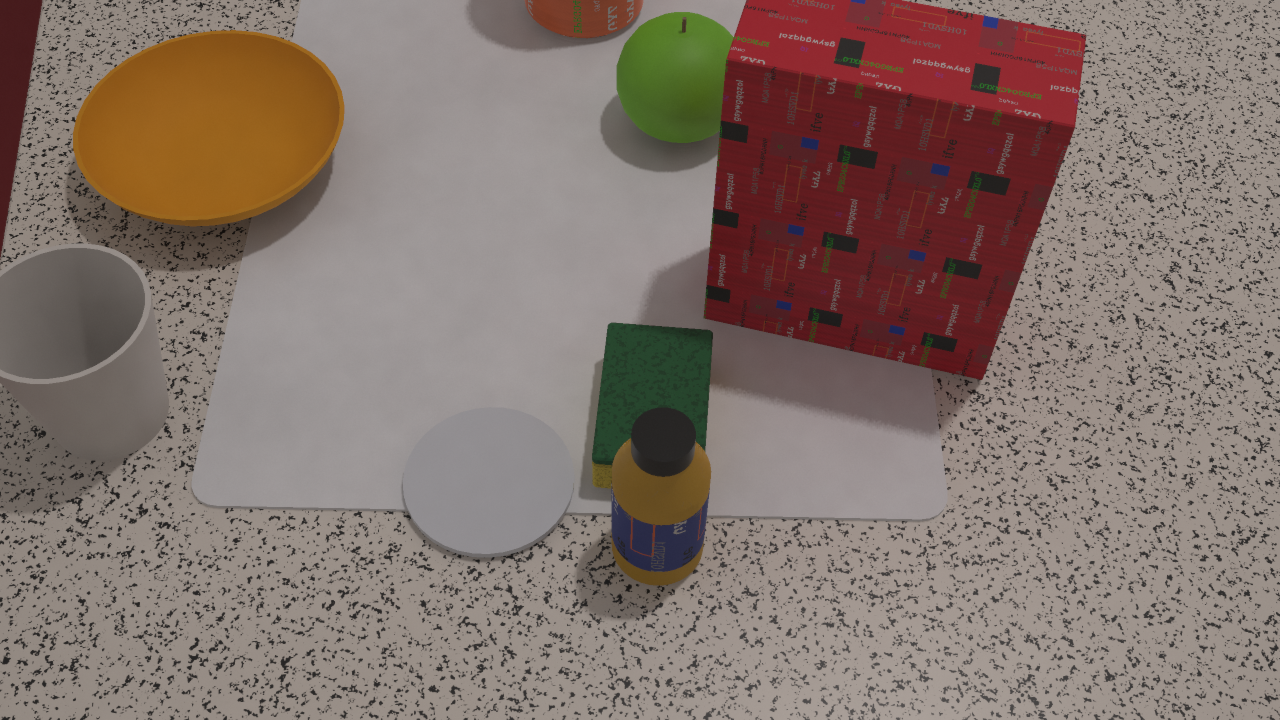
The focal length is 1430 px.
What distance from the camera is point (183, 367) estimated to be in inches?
31.81

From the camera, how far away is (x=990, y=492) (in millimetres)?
769

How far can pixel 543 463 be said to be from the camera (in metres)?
0.767

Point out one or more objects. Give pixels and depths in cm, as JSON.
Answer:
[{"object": "bottle", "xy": [660, 498], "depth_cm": 66.8}, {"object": "bowl", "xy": [209, 127], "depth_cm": 91.0}]

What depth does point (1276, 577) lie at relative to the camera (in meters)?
0.742

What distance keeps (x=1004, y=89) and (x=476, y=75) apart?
1.325 ft

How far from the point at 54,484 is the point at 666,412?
34.0 cm

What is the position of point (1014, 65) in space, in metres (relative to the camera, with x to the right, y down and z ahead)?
(0.175, -0.138, 0.670)

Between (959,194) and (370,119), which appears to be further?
(370,119)

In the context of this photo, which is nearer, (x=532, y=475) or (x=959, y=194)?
(x=959, y=194)

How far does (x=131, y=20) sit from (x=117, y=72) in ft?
0.337

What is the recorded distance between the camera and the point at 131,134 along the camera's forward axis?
2.932 ft

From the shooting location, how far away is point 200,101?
918mm

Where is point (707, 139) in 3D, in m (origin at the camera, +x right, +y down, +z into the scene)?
(0.043, -0.141, 0.917)

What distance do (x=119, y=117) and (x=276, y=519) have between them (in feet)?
0.999

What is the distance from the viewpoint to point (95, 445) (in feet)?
2.474

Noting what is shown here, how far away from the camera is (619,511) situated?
27.20 inches

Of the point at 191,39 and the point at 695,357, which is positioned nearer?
the point at 695,357
